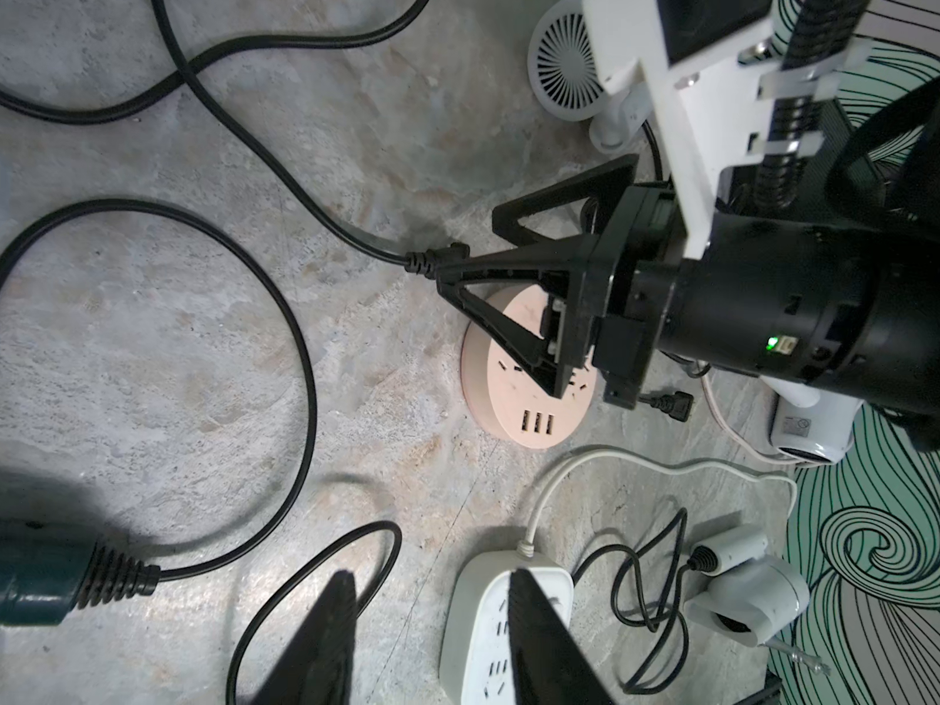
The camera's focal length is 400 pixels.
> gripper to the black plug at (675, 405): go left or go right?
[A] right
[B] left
A
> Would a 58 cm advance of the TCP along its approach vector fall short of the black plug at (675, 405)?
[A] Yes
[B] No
B
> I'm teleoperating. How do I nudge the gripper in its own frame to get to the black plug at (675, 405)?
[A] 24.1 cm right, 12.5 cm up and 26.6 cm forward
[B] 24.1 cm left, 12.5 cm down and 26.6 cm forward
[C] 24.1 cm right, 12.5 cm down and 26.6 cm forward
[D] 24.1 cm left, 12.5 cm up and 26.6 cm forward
C
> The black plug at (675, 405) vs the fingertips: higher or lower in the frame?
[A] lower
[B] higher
B
